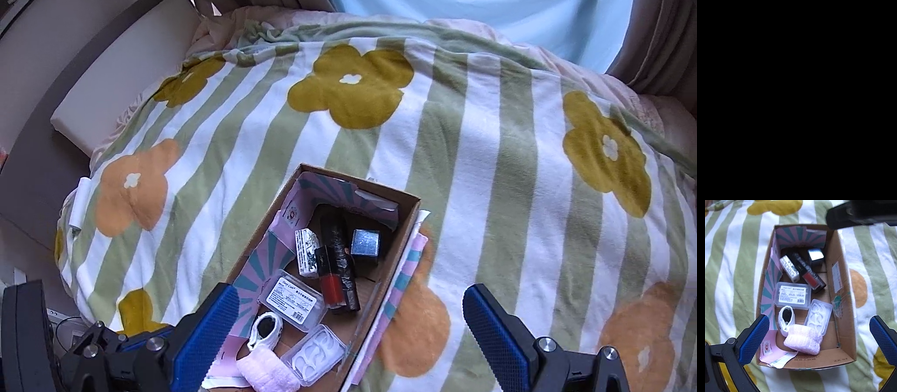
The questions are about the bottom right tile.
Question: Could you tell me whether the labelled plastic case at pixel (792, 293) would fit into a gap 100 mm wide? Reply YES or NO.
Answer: YES.

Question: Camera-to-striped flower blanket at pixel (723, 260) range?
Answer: 327 mm.

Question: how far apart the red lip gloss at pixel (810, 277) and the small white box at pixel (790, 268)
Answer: 58 mm.

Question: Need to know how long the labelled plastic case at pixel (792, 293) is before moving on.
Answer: 93 mm.

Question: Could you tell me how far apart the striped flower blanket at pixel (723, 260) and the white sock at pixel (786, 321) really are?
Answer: 322 mm.

